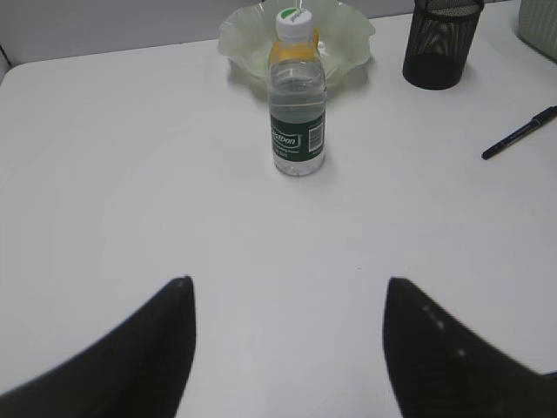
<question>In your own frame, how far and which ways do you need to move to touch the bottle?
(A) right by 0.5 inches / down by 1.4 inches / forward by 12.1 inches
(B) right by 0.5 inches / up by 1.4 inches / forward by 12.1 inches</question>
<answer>(B)</answer>
